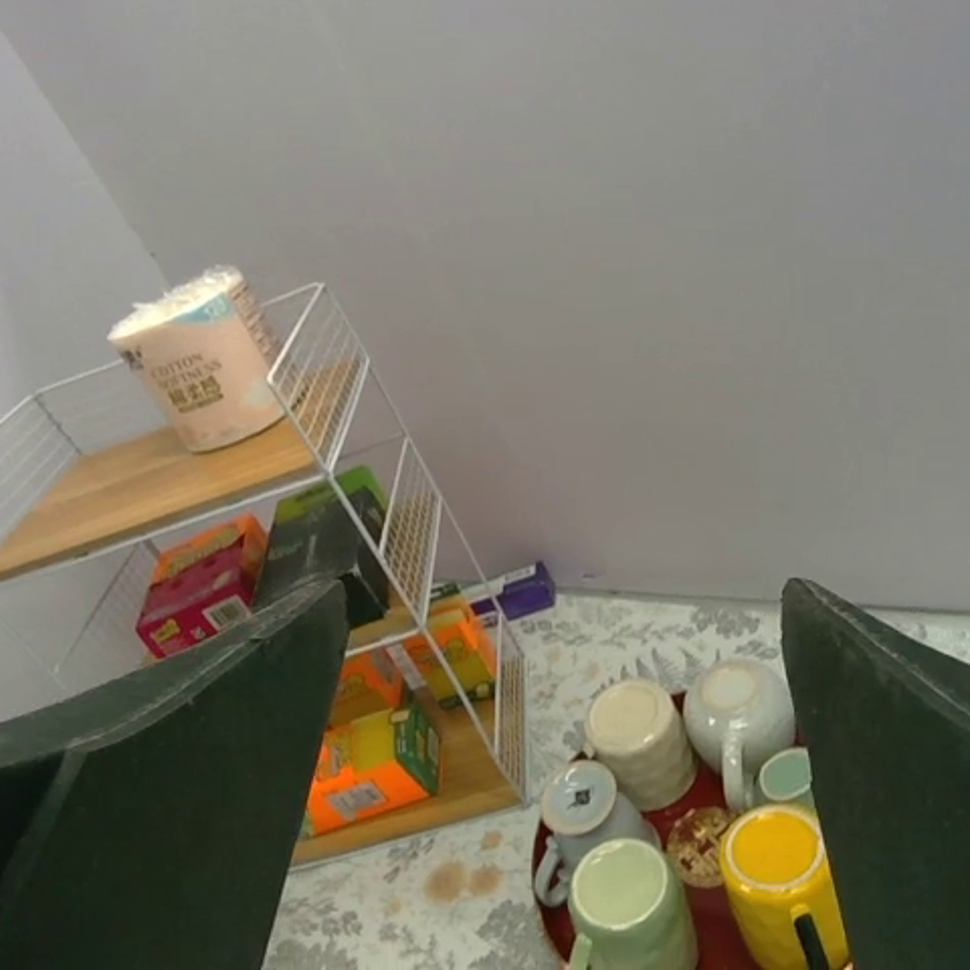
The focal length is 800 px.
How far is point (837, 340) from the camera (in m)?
0.658
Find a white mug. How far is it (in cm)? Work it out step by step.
Pixel: (637, 738)
Endpoints: (602, 692), (685, 791)
Span in the image = √((685 - 602)² + (791 - 692)²) = 129 px
Real span ≈ 11.4 cm
Depth = focal length · real span / span in the image = 800 · 11.4 / 129 = 70.7 cm
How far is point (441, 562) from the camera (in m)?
1.045
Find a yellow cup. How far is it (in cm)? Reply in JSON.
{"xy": [777, 874], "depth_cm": 53.8}
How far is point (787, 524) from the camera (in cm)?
80.4
